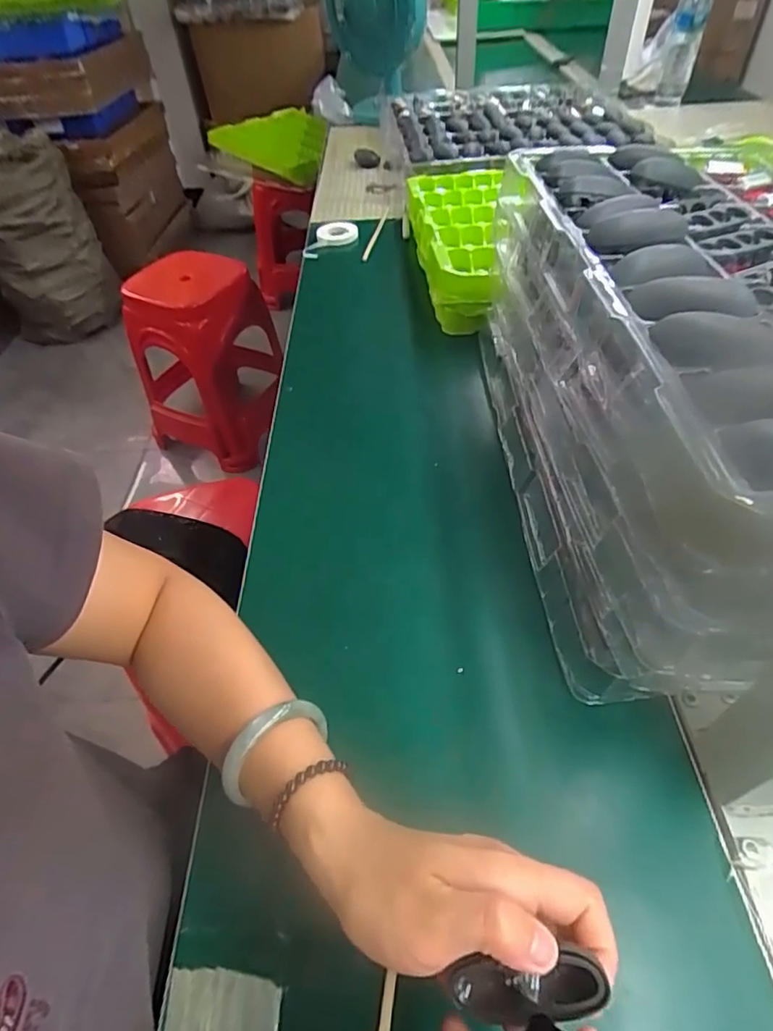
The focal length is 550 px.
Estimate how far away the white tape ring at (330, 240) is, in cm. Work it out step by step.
Edges: (302, 251), (358, 229)
True span ≈ 9.4 cm
Span in pixels = sqrt((358 - 302)^2 + (251 - 229)^2) = 60 px
Depth = focal length * true span / span in pixels = 550 * 9.4 / 60 = 86.2 cm
